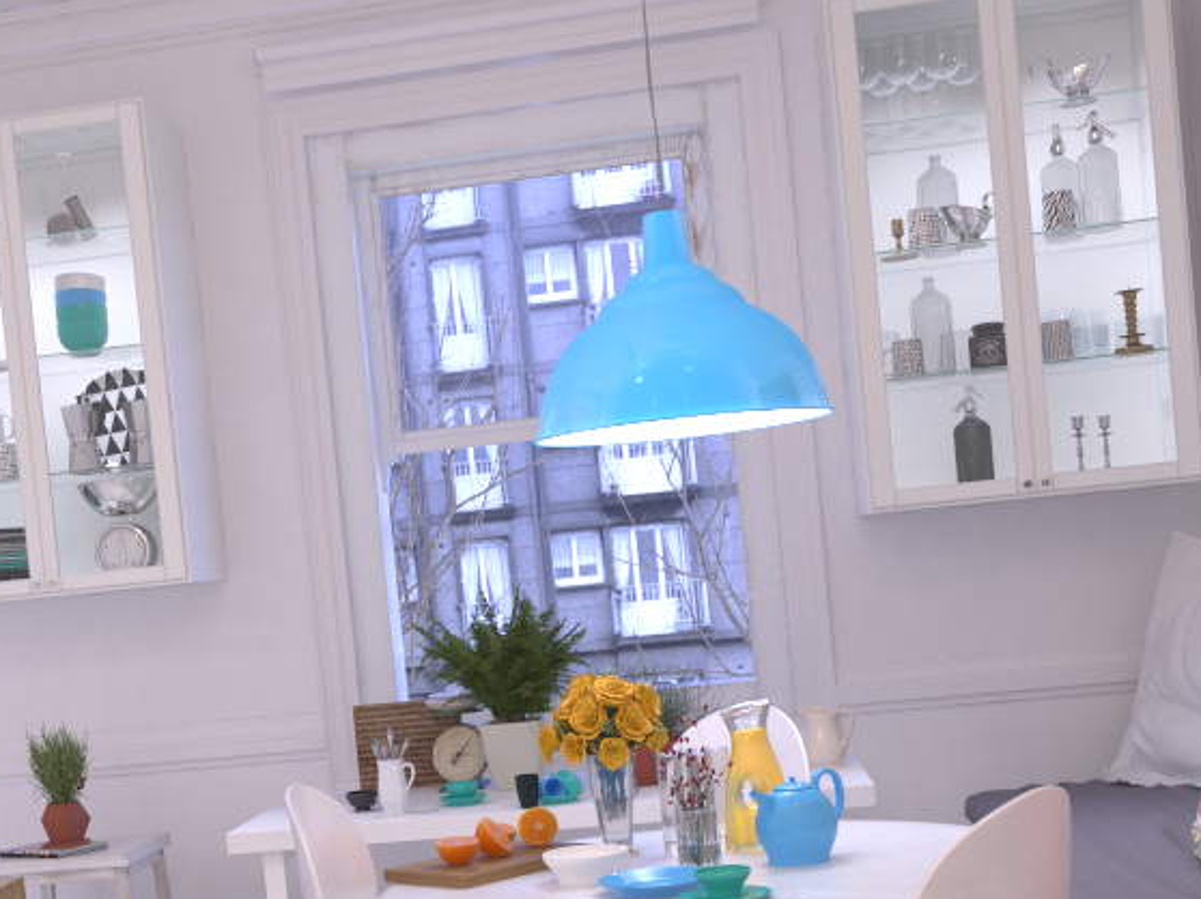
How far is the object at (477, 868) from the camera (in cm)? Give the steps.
Endpoints: (384, 880), (542, 857)
Actual size: about 29.6 cm
Size in pixels = sqrt((542 - 384)^2 + (880 - 857)^2) = 160 px
Focal length: about 1910 px
Depth = focal length * actual size / size in pixels = 1910 * 29.6 / 160 = 353.4 cm
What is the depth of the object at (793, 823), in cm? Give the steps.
Endpoints: (742, 788), (843, 788)
Actual size: about 17.3 cm
Size in pixels = 843 - 742 = 101 px
Depth = focal length * actual size / size in pixels = 1910 * 17.3 / 101 = 327.2 cm
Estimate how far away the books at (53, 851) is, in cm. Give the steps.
Endpoints: (0, 854), (108, 846)
Actual size: about 29.9 cm
Size in pixels = sqrt((108 - 0)^2 + (854 - 846)^2) = 108 px
Depth = focal length * actual size / size in pixels = 1910 * 29.9 / 108 = 528.8 cm
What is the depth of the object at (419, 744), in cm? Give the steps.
Endpoints: (353, 721), (459, 721)
Actual size: about 29.0 cm
Size in pixels = 459 - 353 = 106 px
Depth = focal length * actual size / size in pixels = 1910 * 29.0 / 106 = 522.5 cm
